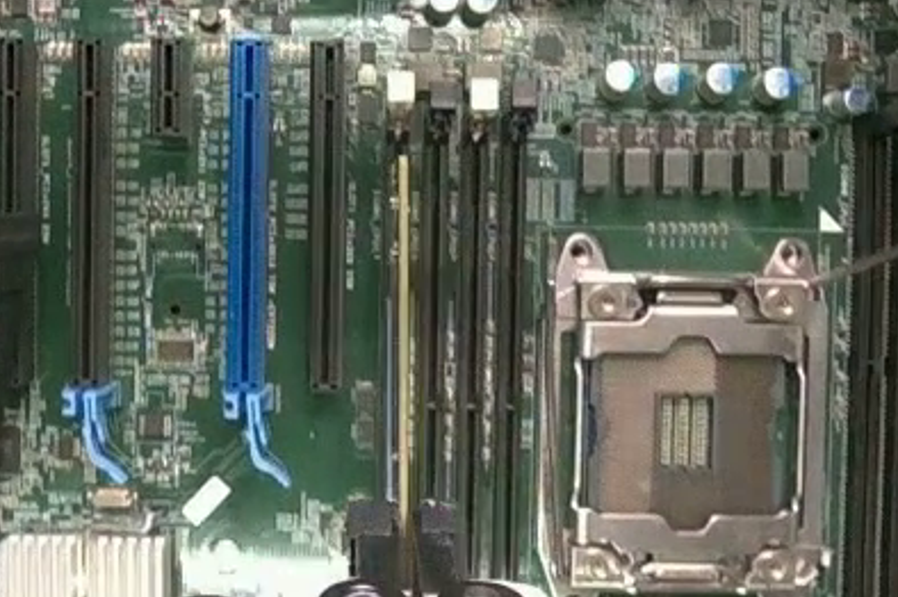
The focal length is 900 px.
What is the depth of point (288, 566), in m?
0.242
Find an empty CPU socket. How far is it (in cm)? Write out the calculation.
Pixel: (687, 429)
Edge pixels: (681, 592), (691, 273)
Span in the image = √((691 - 681)² + (592 - 273)²) = 319 px
Physical span ≈ 8.4 cm
Depth = focal length × physical span / span in the image = 900 × 8.4 / 319 = 23.7 cm
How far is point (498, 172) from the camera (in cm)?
23.8
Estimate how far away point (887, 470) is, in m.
0.238
